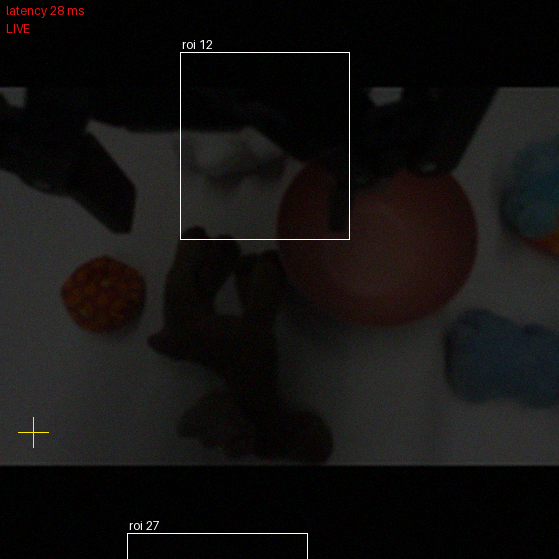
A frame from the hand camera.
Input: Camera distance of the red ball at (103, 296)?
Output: Approx. 32.2 centimetres
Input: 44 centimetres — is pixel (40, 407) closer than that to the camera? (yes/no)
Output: Yes
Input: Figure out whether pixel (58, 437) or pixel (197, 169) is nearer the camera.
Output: Pixel (58, 437)
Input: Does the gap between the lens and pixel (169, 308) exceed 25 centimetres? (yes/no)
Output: Yes
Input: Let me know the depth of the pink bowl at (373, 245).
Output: Approx. 36.9 centimetres
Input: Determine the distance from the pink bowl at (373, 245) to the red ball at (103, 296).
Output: Approx. 25.9 centimetres
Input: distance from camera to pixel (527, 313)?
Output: Approx. 34.6 centimetres
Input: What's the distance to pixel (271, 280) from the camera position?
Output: Approx. 33.0 centimetres
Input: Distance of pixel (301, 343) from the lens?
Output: Approx. 35.0 centimetres
